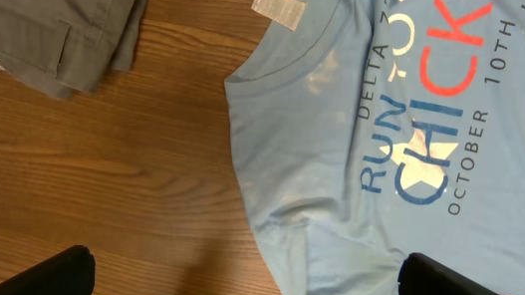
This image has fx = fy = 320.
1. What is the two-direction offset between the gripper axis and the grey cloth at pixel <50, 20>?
left 16.6cm, up 5.2cm
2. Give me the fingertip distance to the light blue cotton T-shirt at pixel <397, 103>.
29.5cm
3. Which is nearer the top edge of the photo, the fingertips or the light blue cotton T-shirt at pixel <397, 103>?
the light blue cotton T-shirt at pixel <397, 103>
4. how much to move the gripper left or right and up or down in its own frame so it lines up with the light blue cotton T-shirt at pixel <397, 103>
right 15.3cm, down 3.1cm
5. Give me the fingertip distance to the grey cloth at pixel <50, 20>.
27.7cm
